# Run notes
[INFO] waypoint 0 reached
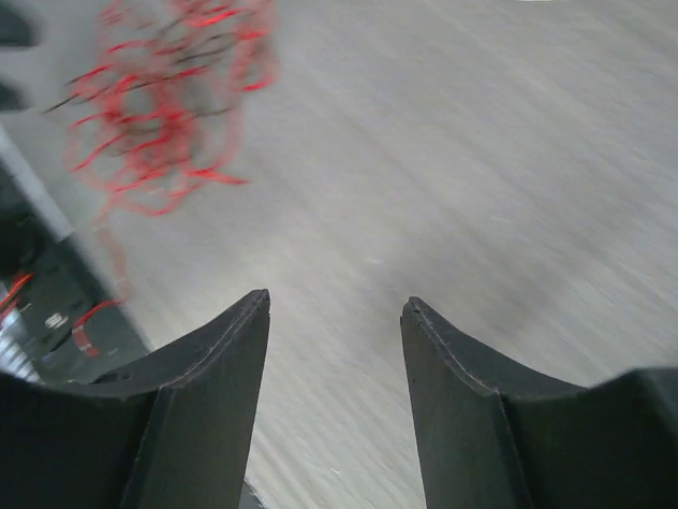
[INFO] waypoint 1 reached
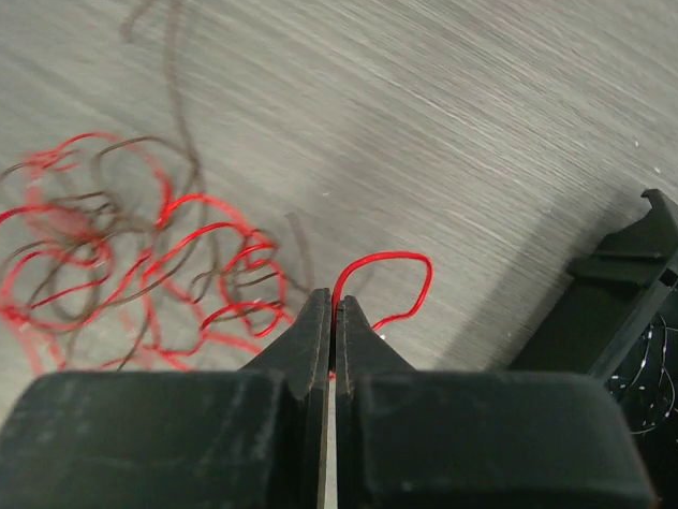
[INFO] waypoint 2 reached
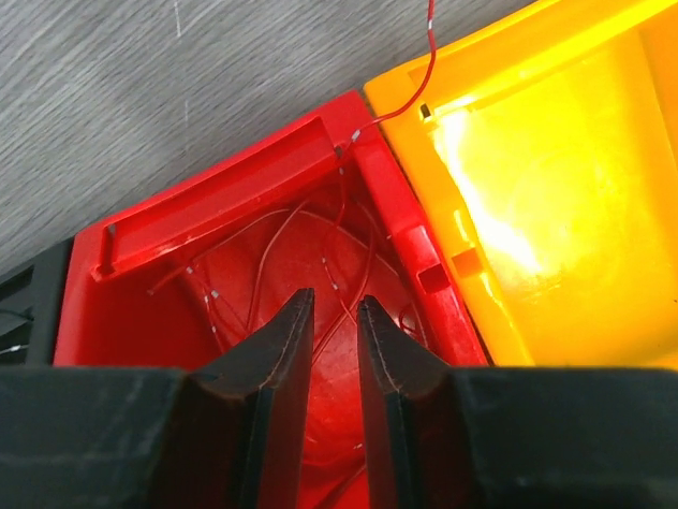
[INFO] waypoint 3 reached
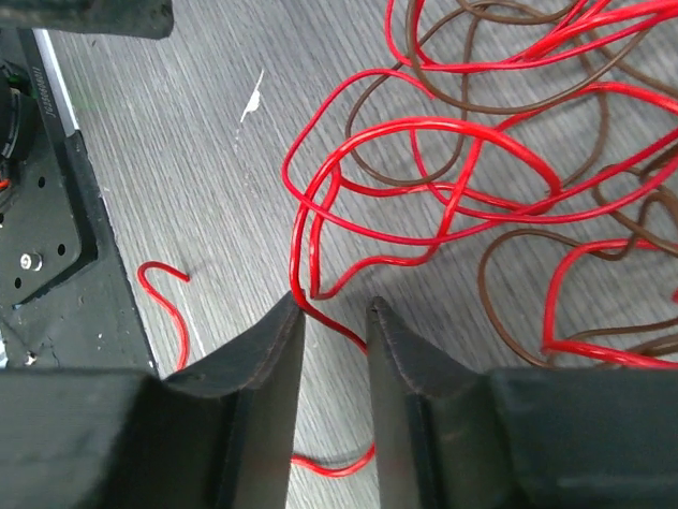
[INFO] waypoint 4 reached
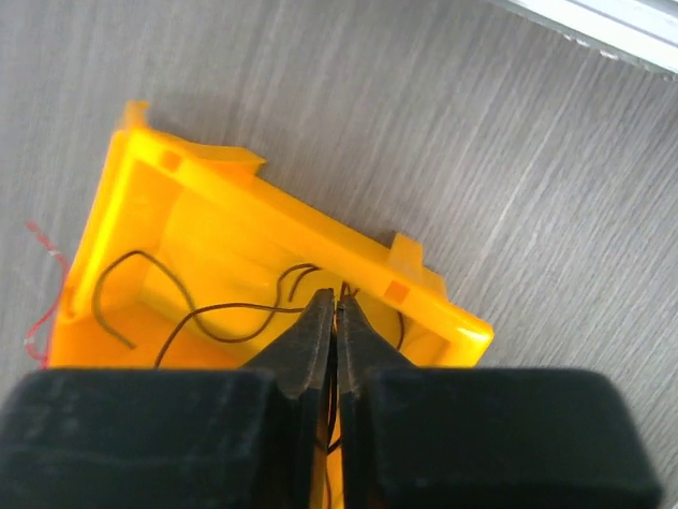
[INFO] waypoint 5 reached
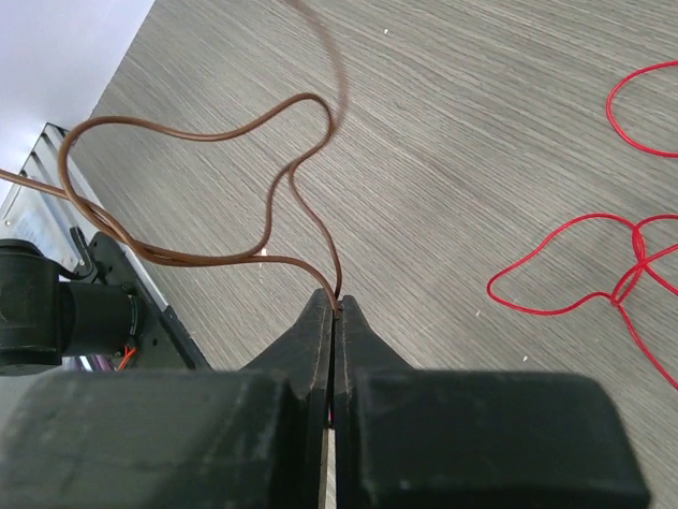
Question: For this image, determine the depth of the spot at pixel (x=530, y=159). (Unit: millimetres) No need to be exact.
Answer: The camera is 240 millimetres from the spot at pixel (x=530, y=159).

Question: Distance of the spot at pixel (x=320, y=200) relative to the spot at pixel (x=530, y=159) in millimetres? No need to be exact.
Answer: About 143 millimetres, straight-line.

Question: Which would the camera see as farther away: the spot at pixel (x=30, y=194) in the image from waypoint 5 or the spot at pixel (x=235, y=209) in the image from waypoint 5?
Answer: The spot at pixel (x=30, y=194) in the image from waypoint 5, by depth.

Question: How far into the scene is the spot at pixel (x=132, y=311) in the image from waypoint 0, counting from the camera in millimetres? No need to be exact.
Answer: The camera is 336 millimetres from the spot at pixel (x=132, y=311) in the image from waypoint 0.

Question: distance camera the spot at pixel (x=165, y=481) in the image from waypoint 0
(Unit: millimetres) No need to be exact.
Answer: Around 68 millimetres.

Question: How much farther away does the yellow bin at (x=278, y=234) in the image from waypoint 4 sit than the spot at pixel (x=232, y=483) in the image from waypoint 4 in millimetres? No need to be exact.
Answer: Around 106 millimetres, I think.

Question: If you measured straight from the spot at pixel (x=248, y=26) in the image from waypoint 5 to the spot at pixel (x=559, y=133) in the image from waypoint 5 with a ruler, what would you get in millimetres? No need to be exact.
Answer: Approximately 283 millimetres.

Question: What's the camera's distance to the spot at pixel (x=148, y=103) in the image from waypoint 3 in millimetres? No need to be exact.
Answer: The spot at pixel (x=148, y=103) in the image from waypoint 3 sits about 203 millimetres away.

